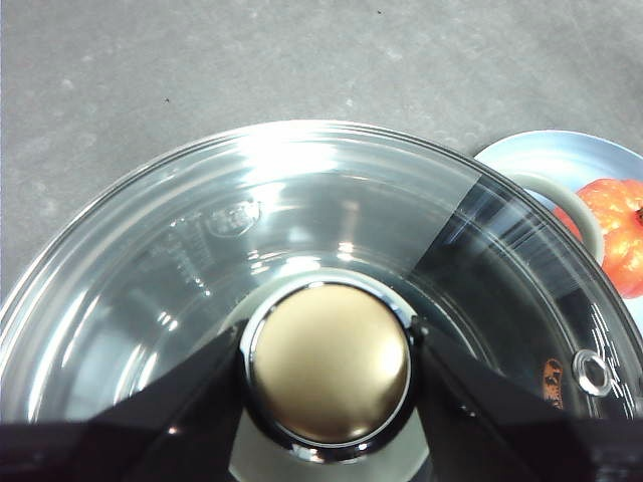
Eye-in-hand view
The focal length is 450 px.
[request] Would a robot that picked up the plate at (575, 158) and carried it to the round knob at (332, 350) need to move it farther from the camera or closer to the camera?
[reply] closer
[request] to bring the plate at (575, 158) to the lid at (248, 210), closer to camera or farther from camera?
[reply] closer
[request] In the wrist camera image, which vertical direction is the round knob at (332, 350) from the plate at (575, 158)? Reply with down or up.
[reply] down
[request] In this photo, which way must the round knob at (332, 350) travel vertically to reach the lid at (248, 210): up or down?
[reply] up
